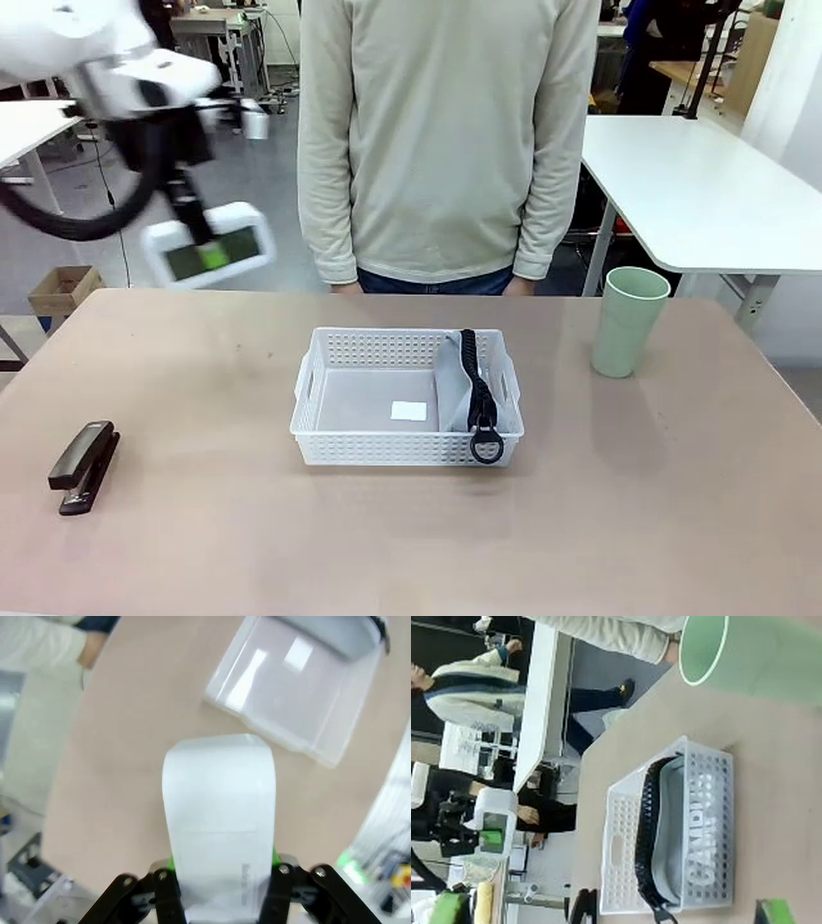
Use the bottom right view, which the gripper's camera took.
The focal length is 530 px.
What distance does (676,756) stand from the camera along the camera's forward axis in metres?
0.676

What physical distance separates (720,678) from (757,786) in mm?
221

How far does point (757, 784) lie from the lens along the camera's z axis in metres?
0.610

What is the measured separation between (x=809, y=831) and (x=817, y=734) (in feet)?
0.323

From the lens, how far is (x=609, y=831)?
87.8 cm

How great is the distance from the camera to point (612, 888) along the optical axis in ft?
2.796

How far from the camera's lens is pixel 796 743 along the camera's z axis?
551 mm

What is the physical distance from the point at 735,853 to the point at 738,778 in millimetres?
93

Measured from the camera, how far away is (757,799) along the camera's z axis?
0.606m

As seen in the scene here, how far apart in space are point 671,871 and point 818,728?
24.1 centimetres

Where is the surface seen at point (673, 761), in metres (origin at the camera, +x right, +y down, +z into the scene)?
(0.073, -0.011, 0.675)

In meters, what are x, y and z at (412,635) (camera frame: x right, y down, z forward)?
(-2.286, -1.505, 5.574)

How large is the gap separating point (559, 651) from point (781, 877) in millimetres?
1816

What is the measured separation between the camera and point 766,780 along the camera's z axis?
596mm

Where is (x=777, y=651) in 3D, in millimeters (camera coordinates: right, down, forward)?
(135, -96, 423)

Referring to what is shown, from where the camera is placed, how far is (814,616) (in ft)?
1.774

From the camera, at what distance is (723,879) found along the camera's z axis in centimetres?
62.3
